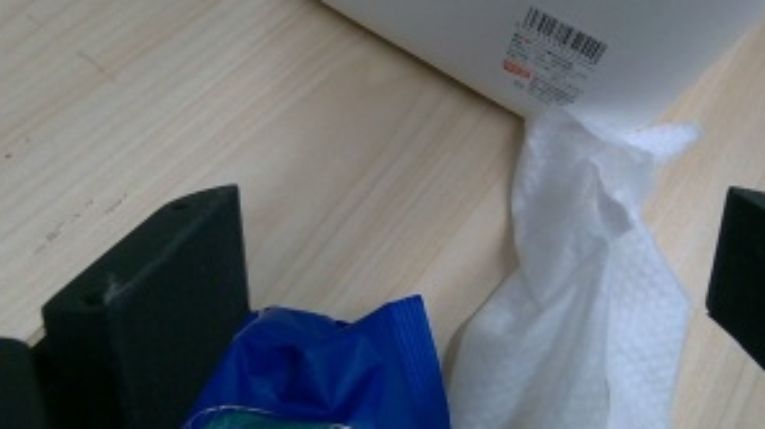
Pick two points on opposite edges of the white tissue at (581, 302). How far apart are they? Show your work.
True size: about 6.3 cm
Endpoints: (492, 296), (686, 309)
Size in pixels = sqrt((686 - 492)^2 + (309 - 296)^2) = 194 px
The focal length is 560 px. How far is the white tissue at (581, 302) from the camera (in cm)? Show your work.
Depth = focal length * true size / size in pixels = 560 * 6.3 / 194 = 18.2 cm
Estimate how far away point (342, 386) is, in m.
0.12
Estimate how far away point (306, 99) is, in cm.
20.8
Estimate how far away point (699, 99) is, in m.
0.23
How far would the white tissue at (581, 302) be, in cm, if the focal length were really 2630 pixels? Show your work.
Depth = focal length * true size / size in pixels = 2630 * 6.3 / 194 = 85.4 cm
